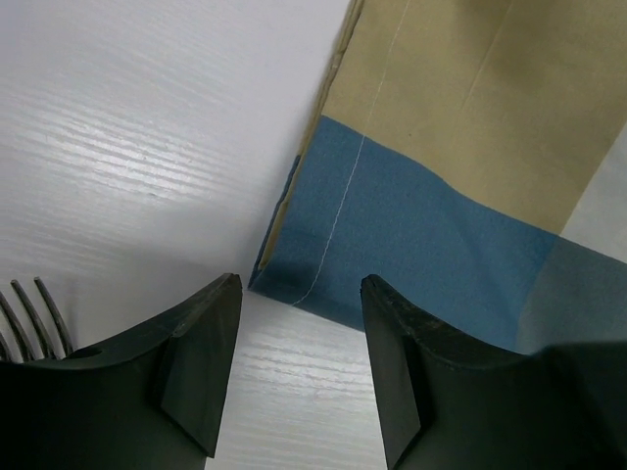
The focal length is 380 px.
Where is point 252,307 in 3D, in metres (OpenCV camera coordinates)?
(-0.030, 0.032, 0.179)

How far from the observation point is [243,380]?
7.08 inches

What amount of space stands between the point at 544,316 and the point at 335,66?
18.2 centimetres

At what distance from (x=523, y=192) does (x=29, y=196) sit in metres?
0.240

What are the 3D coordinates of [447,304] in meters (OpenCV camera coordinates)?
(0.070, 0.034, 0.206)

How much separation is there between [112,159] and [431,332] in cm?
14.2

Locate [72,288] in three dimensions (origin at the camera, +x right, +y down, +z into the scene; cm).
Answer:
(-9.9, 1.9, 15.4)

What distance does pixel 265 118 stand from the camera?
0.178 m

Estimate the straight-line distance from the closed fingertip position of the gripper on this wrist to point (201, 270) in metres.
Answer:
0.050

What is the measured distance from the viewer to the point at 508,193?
215 millimetres

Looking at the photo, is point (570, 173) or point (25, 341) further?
point (570, 173)

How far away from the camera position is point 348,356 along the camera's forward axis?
198 millimetres

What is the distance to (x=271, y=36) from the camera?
6.98 inches

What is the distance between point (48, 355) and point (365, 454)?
159 mm

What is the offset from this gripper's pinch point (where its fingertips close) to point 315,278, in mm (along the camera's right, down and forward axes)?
(6, 2, 34)

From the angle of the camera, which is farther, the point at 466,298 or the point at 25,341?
the point at 466,298

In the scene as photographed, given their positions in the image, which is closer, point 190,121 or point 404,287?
point 190,121

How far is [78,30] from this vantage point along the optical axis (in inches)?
5.96

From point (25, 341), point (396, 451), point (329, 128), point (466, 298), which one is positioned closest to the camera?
point (396, 451)

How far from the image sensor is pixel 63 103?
0.494ft

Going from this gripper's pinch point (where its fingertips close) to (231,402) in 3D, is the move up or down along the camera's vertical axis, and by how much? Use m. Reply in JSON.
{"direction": "down", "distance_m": 0.060}

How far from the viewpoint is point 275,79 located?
179 mm

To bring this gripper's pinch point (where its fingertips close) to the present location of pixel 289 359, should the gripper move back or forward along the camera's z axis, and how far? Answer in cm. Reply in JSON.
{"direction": "forward", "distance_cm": 3.8}

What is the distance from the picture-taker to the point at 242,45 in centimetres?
17.3

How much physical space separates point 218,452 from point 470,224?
0.172 meters

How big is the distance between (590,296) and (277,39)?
22.7 cm

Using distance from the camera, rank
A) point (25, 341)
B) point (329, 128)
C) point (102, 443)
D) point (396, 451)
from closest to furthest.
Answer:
point (102, 443) → point (396, 451) → point (25, 341) → point (329, 128)
